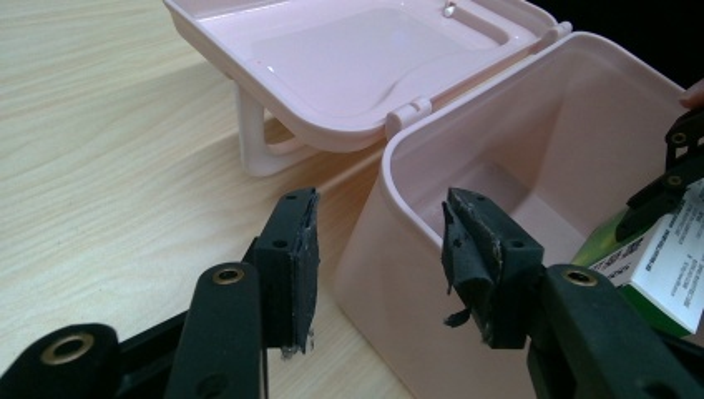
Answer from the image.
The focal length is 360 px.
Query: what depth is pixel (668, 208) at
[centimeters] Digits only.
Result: 18.3
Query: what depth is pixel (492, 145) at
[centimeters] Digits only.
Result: 30.0
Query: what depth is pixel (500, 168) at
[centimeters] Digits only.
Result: 32.3
